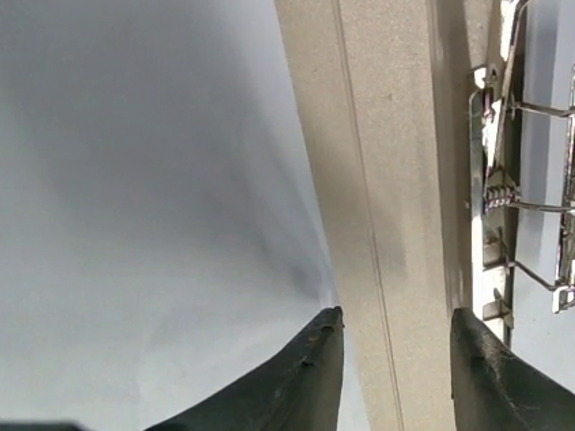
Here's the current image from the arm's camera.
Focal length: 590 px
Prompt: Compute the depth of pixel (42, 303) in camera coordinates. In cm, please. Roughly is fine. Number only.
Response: 14

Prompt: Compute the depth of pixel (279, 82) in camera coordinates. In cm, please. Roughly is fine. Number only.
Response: 12

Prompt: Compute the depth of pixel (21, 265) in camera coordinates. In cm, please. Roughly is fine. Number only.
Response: 13

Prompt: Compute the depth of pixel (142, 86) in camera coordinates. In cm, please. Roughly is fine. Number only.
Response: 12

